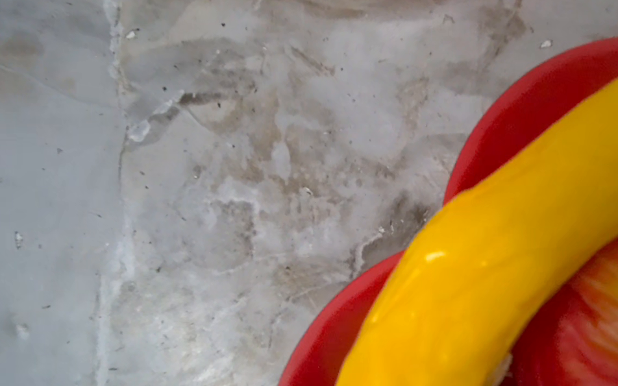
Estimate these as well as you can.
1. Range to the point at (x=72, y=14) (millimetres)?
202
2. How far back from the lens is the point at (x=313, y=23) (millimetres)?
178
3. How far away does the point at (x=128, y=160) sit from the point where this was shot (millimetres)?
181
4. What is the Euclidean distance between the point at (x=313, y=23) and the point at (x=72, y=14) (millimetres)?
94
